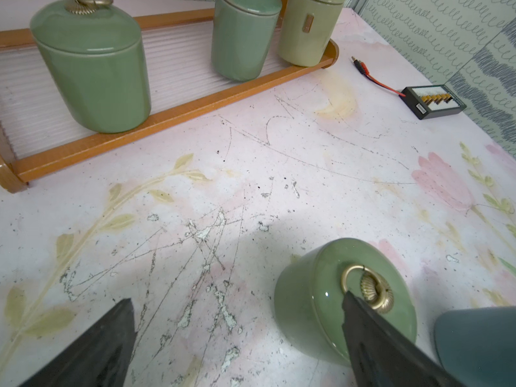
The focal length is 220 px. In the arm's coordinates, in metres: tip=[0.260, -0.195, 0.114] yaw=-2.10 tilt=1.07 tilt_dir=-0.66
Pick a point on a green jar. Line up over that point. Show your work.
Green jar: at (86, 36)
Spot straight below the gripper: (212, 324)
Offset right in the image ~ -0.113 m
Offset up in the image ~ 0.160 m
Image right, in the arm's axes = (cos(yaw), sin(yaw)) = (cos(-2.10), sin(-2.10)) = (-0.505, -0.863)
Image up, in the arm's axes = (-sin(yaw), cos(yaw)) = (0.863, -0.505)
Move = offset right * image right + offset up * image up = -0.113 * (-0.505, -0.863) + 0.160 * (0.863, -0.505) = (0.195, 0.017) m
New position = tip + move = (0.260, -0.195) + (0.195, 0.017) = (0.455, -0.178) m
Distance to move = sqrt(0.195**2 + 0.017**2) = 0.196 m
Lined up before moving (within 0.02 m)? 0.196 >= 0.02, so no
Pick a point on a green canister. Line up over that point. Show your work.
Green canister: at (310, 18)
Spot straight below the gripper: (212, 324)
Offset right in the image ~ 0.103 m
Offset up in the image ~ 0.342 m
Image right, in the arm's axes = (cos(yaw), sin(yaw)) = (cos(-2.10), sin(-2.10)) = (-0.505, -0.863)
Image up, in the arm's axes = (-sin(yaw), cos(yaw)) = (0.863, -0.505)
Move = offset right * image right + offset up * image up = 0.103 * (-0.505, -0.863) + 0.342 * (0.863, -0.505) = (0.243, -0.262) m
New position = tip + move = (0.260, -0.195) + (0.243, -0.262) = (0.503, -0.457) m
Distance to move = sqrt(0.243**2 + (-0.262)**2) = 0.357 m
Lined up before moving (within 0.02 m)? 0.357 >= 0.02, so no
